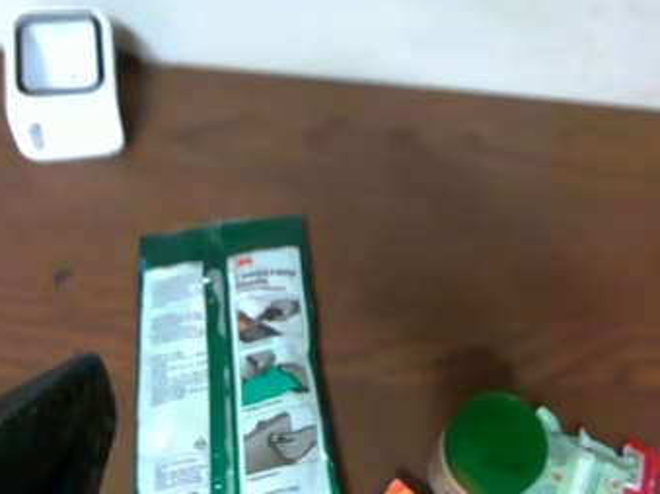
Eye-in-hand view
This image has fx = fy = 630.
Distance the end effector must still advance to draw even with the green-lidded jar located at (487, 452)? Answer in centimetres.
22.2 centimetres.
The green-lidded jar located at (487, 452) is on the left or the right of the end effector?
Right.
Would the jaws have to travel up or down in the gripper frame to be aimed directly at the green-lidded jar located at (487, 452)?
Down.
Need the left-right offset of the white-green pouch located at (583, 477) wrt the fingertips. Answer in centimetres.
Right by 11.7 centimetres.
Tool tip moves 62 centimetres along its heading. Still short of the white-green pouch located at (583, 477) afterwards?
No.
